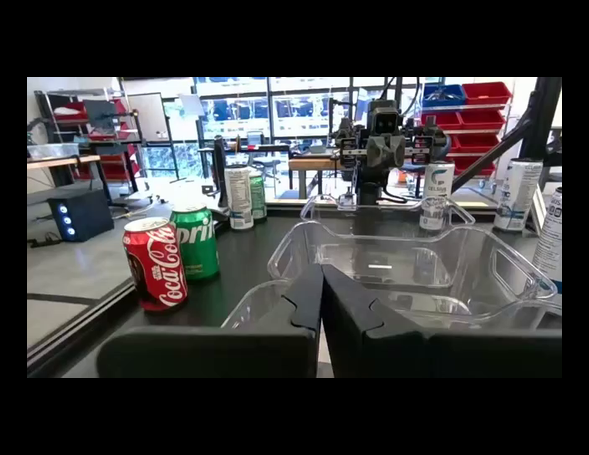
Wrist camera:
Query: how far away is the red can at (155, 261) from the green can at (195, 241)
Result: 7.8 centimetres
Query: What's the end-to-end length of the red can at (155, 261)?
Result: 12.4 centimetres
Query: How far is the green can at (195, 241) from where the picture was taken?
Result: 41.8 centimetres
